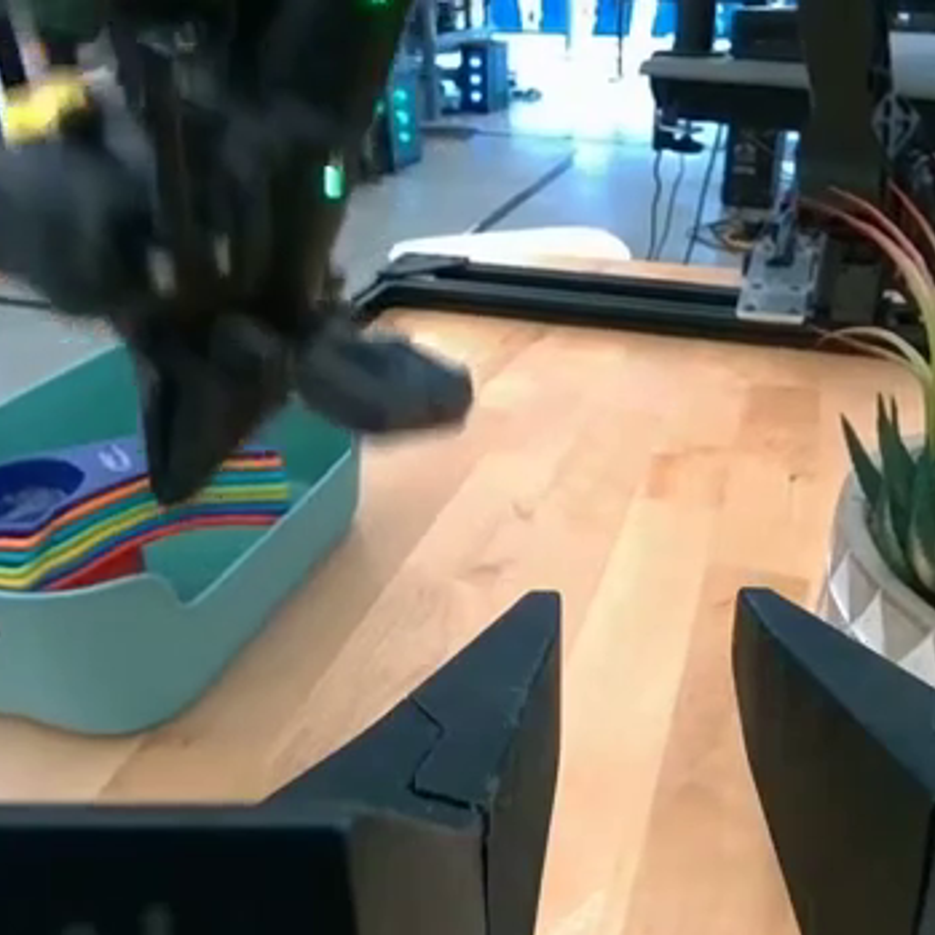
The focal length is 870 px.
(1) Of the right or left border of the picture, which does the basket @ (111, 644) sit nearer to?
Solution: left
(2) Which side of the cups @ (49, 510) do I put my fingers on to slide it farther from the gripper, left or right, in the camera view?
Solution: right
